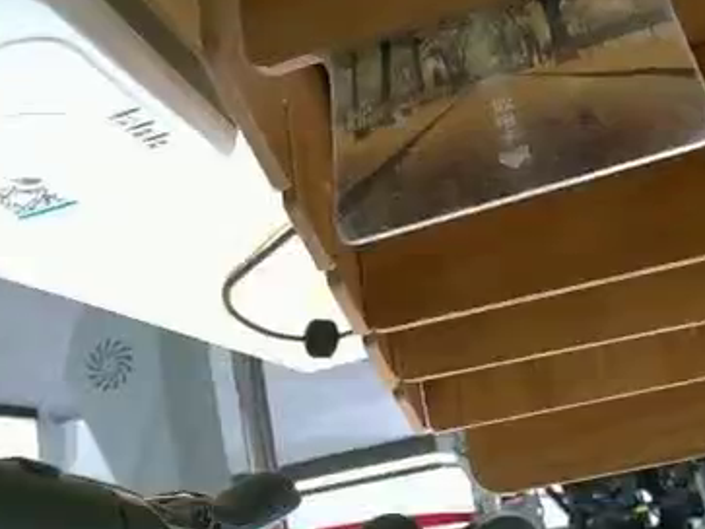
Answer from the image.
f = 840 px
how about the card at 509,94, is it farther than 6 centimeters from the camera
(Y/N)
Write 'None' for anything that's not in the picture. Y.
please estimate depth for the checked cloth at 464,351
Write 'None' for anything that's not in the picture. None
